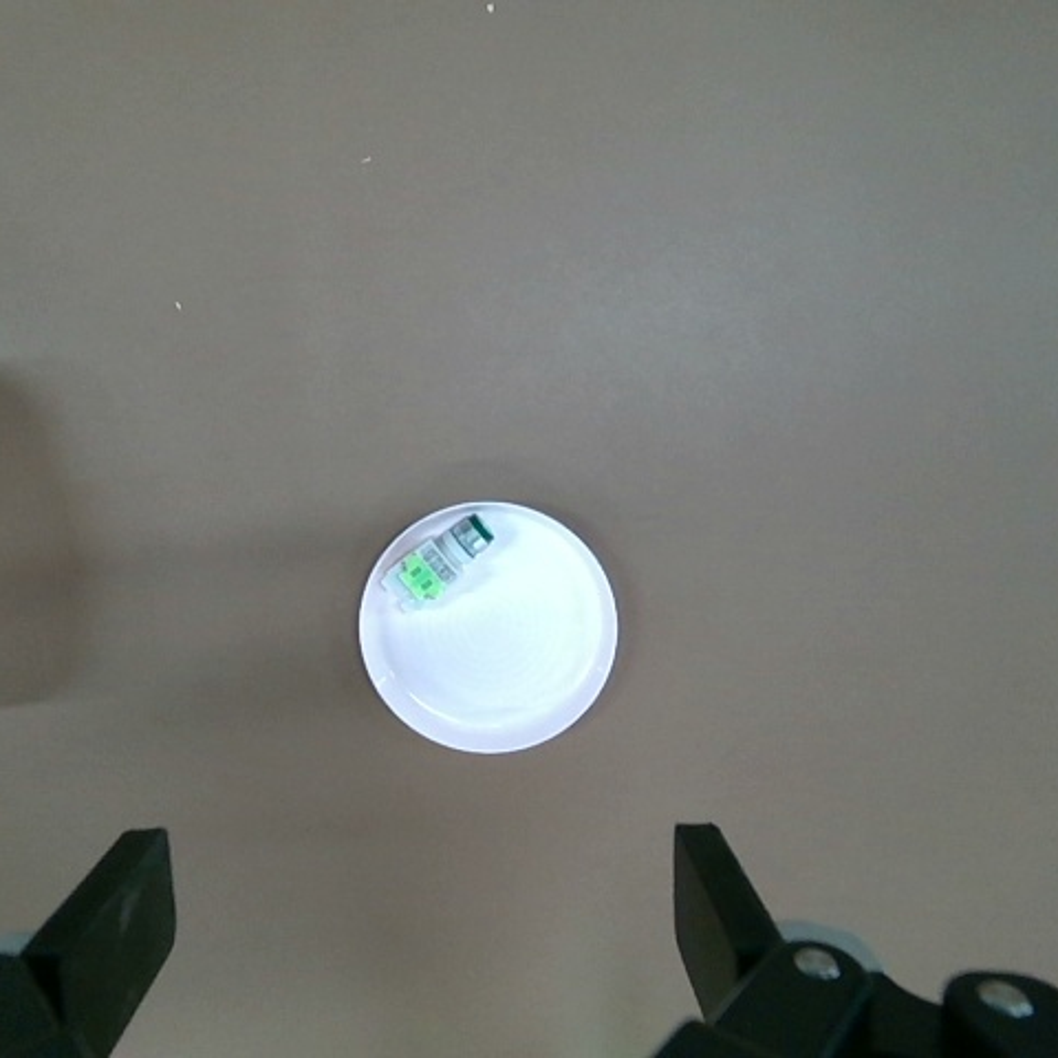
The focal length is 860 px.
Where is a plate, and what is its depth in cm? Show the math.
Pixel: (490, 671)
Edge pixels: (360, 628), (616, 628)
Size in pixels = 616 − 360 = 256 px
True size ≈ 18.4 cm
Depth = focal length × true size ÷ size in pixels = 860 × 18.4 ÷ 256 = 61.8 cm
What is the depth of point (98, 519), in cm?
62.7
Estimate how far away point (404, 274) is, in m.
0.59
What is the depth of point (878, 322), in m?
0.58
